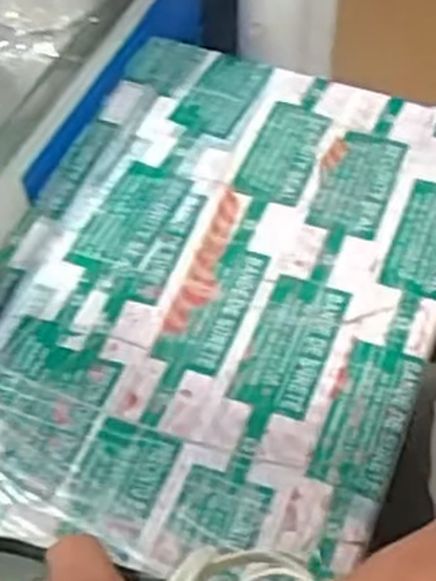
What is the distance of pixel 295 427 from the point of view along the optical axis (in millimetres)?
595

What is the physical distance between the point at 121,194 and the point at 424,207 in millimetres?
230

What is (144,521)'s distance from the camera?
0.567 m

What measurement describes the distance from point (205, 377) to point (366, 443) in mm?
115

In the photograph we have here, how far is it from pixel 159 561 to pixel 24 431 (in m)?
0.125

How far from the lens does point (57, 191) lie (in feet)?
2.392

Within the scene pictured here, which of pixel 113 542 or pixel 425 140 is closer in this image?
pixel 113 542

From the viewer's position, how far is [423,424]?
2.050 ft

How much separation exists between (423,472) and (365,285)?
0.136m

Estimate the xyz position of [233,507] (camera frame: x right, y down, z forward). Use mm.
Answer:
(10, 131, 571)

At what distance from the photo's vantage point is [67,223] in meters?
0.716

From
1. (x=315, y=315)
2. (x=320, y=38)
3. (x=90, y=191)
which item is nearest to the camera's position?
(x=315, y=315)

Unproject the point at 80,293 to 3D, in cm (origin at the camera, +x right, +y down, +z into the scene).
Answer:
(-9.6, 0.2, 67.4)

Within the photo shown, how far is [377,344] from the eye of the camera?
633 millimetres

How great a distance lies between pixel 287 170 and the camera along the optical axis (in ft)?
2.412

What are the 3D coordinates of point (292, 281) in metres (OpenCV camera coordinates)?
(0.053, -0.006, 0.668)

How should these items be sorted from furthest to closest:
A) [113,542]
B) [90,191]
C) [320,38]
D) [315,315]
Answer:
[320,38]
[90,191]
[315,315]
[113,542]

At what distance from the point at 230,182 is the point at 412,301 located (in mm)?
176

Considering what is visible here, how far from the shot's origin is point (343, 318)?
2.120 feet

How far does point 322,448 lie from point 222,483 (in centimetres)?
6.6

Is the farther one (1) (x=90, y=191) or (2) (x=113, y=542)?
(1) (x=90, y=191)

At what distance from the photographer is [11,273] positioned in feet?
2.252

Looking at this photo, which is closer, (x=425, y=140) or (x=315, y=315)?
(x=315, y=315)
